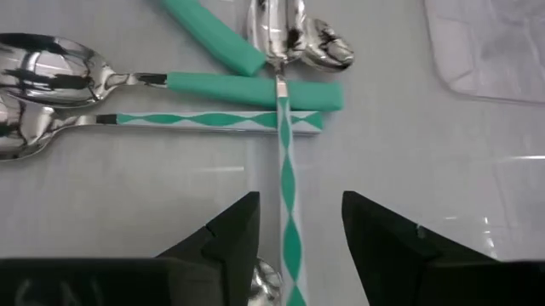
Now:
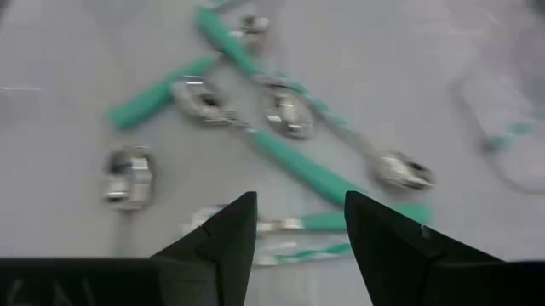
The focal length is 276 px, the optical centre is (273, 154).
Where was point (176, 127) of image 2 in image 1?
out of view
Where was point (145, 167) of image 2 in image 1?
out of view
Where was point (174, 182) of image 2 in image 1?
out of view
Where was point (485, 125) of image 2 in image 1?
[435, 20]
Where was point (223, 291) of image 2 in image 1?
on the gripper
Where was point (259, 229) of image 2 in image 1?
[110, 82]
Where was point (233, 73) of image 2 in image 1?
out of view
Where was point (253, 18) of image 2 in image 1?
out of view
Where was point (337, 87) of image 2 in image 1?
out of view
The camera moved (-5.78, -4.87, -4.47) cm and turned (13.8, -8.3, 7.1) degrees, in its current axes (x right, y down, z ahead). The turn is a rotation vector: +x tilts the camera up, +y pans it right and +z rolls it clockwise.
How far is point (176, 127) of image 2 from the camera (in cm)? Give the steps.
Same point in image 1: out of view, so can't triangulate
Depth ~ 24.9 cm
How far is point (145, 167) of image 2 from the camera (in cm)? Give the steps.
Same point in image 1: out of view, so can't triangulate
Depth ~ 21.0 cm
